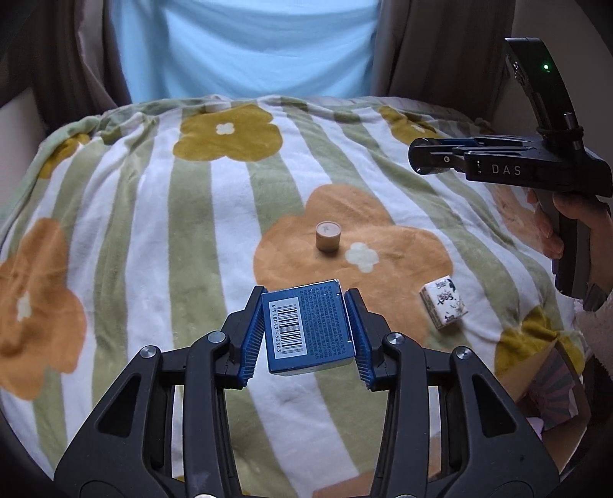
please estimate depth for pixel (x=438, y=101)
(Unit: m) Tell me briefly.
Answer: Pixel (x=438, y=101) appears at a camera distance of 0.806 meters.
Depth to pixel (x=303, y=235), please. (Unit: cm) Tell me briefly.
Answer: Pixel (x=303, y=235) sits 33.5 centimeters from the camera.
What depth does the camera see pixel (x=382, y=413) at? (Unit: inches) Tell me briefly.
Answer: From the viewpoint of this photo, pixel (x=382, y=413) is 7.8 inches away.
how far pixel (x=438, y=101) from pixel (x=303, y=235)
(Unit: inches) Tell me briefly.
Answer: A straight line from pixel (x=438, y=101) to pixel (x=303, y=235) would be 38.9 inches long.
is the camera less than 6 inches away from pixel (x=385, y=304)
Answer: No
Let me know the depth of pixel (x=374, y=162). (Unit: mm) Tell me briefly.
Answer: Along the camera's viewing axis, pixel (x=374, y=162) is 470 millimeters out.
